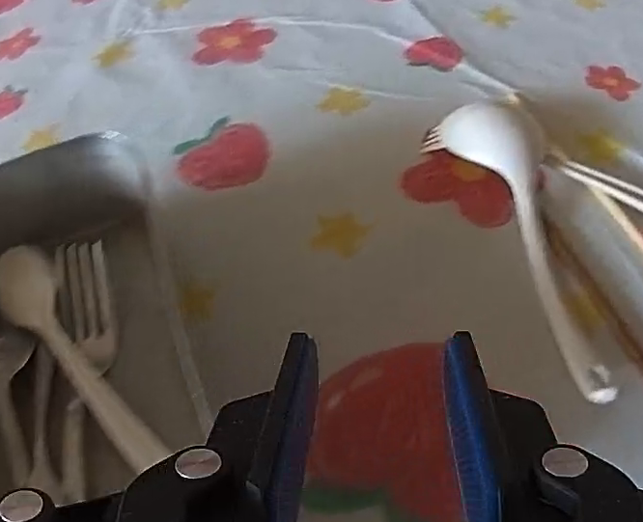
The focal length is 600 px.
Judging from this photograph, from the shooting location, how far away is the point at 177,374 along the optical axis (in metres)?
0.229

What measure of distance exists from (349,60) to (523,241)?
16.1 cm

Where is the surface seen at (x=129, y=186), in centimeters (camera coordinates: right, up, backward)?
(-8.6, 3.2, -25.5)

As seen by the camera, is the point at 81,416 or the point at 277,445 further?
the point at 81,416

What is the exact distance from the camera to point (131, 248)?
265mm

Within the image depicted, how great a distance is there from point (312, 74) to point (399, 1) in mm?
103

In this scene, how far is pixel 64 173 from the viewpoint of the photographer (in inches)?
9.57

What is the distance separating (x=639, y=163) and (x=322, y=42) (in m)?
0.204

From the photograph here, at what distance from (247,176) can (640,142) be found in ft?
0.690

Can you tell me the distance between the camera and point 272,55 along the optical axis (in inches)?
13.81

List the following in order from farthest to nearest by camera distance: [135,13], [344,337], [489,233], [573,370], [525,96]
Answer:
[135,13] > [525,96] > [489,233] > [344,337] > [573,370]

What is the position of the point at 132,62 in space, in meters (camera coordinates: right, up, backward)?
(-0.126, 0.127, -0.360)

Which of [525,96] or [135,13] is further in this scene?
[135,13]

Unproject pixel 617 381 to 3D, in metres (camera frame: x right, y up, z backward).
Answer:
(0.114, -0.050, -0.209)

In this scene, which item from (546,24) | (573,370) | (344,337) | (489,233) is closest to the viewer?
(573,370)

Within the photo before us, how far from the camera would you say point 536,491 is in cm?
7.5

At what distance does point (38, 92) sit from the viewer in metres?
0.352

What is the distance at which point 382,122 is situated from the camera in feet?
1.006

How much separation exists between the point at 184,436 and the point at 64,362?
5.7cm

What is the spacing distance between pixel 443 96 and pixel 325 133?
71mm

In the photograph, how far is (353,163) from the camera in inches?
11.40

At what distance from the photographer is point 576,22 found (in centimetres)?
35.6

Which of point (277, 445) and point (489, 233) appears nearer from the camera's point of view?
point (277, 445)
